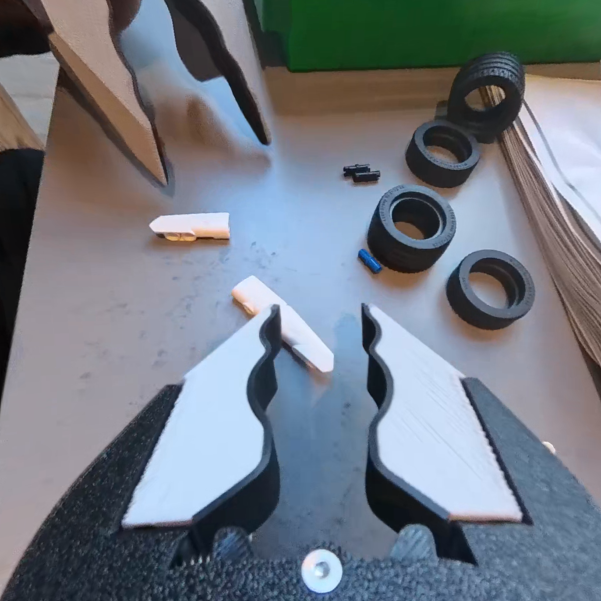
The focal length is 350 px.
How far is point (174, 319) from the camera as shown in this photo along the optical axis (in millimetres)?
174

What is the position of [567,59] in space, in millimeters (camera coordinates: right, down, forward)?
(214, -188, 295)

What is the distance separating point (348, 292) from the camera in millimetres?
187

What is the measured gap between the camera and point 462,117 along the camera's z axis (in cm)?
24.4

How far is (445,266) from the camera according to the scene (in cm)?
19.9

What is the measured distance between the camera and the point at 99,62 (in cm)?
17.1

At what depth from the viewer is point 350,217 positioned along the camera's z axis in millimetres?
211

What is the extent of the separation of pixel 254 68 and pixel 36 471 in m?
0.214

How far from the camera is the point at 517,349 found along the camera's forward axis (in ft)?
0.581

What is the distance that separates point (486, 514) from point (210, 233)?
0.567 feet

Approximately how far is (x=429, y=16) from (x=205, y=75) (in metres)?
0.148

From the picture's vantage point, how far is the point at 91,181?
8.25 inches

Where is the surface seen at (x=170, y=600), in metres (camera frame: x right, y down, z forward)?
(-0.018, 0.041, 0.044)

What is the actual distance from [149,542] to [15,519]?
0.119 metres

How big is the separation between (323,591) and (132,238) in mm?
188

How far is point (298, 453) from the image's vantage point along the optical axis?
0.483 feet

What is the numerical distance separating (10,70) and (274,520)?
164.4cm

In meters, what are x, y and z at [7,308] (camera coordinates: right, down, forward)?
(-0.212, 0.010, 0.274)
